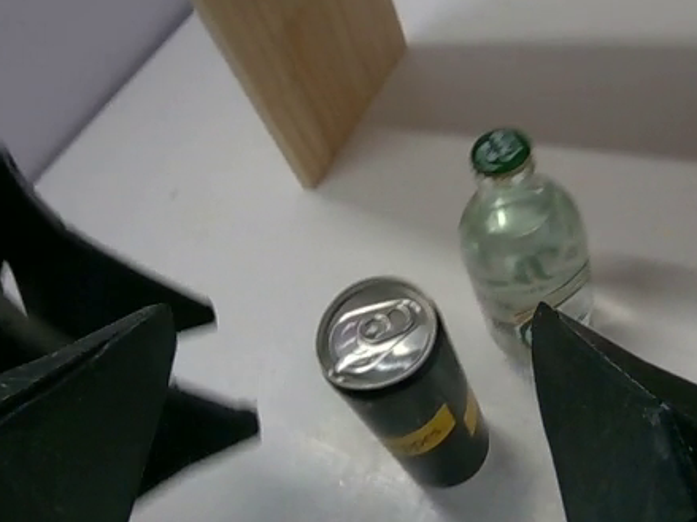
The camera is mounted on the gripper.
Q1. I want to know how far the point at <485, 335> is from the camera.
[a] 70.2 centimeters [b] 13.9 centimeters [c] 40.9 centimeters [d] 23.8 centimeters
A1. c

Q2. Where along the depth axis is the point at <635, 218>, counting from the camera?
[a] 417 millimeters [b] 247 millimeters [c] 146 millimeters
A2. a

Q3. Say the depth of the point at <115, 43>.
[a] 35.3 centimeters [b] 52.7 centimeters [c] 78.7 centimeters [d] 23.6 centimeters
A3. c

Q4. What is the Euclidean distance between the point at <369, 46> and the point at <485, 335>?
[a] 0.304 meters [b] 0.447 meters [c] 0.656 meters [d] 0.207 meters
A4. a

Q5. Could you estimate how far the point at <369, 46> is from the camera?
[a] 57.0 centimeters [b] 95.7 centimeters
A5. a

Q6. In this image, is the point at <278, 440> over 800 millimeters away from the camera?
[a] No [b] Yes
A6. a

